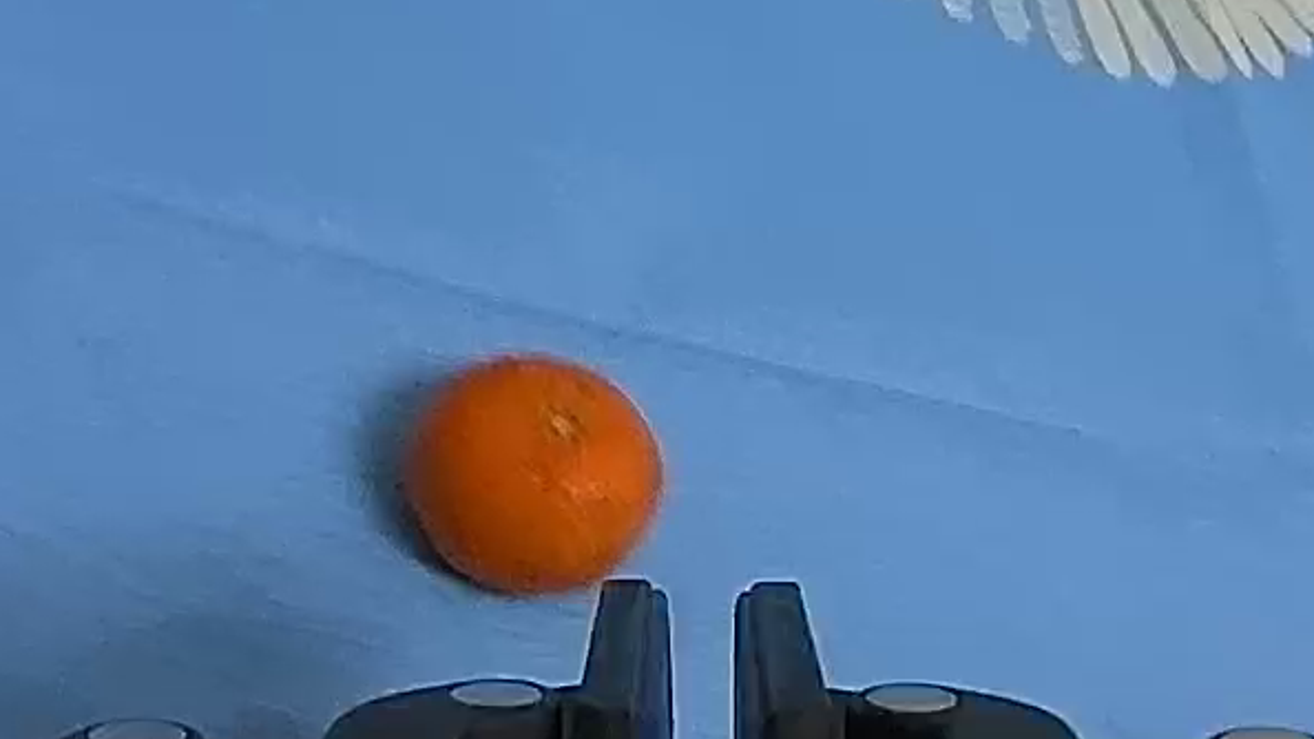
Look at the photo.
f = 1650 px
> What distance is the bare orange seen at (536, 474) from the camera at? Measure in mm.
234mm
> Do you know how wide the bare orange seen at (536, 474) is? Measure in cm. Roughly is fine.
4cm
